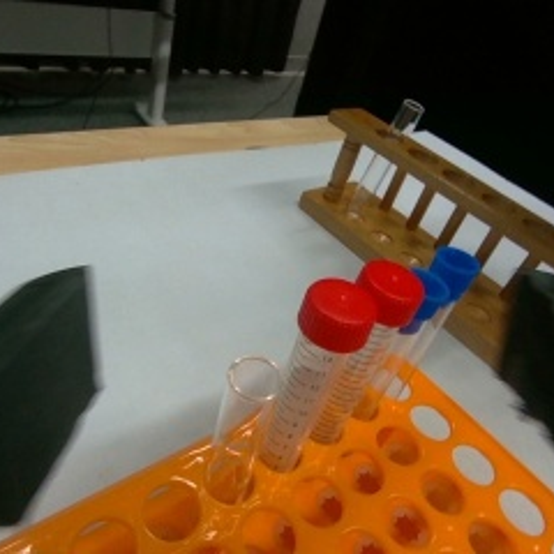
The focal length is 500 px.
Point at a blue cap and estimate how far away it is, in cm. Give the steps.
Location: (458, 266)
Opposite edges: (434, 258), (469, 284)
Span in pixels = √((469 - 434)² + (284 - 258)²) = 44 px
True span ≈ 1.5 cm
Distance from the camera = focal length · true span / span in pixels = 500 · 1.5 / 44 = 17.0 cm
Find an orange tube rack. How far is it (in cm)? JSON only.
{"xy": [416, 488], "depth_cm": 18.3}
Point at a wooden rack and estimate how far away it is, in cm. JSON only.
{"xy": [386, 234], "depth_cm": 38.9}
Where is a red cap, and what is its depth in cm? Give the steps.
Location: (338, 310)
Opposite edges: (305, 299), (369, 331)
Span in pixels = √((369 - 305)² + (331 - 299)²) = 72 px
True span ≈ 1.9 cm
Distance from the camera = focal length · true span / span in pixels = 500 · 1.9 / 72 = 13.2 cm
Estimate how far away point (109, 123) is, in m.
1.834
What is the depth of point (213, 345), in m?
0.281
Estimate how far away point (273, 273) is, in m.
0.344
